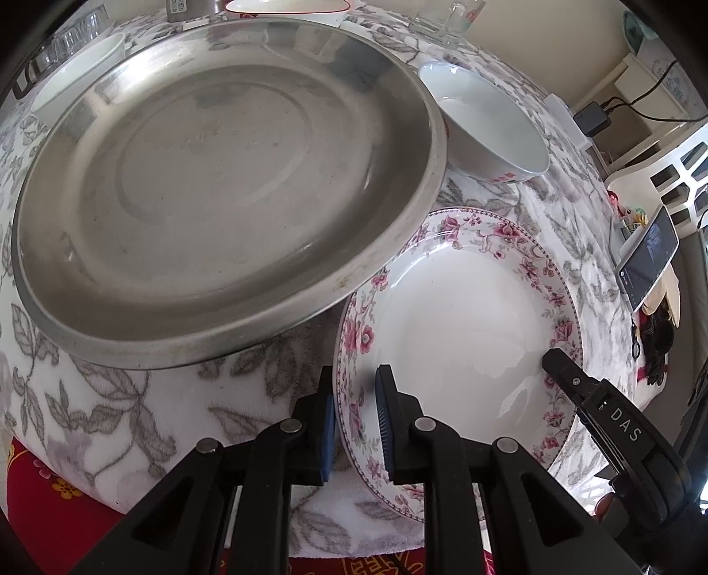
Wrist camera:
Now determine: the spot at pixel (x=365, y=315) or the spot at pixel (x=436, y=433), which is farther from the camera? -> the spot at pixel (x=365, y=315)
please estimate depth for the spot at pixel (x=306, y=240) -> 11.3 cm
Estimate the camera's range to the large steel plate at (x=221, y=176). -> 10.9 cm
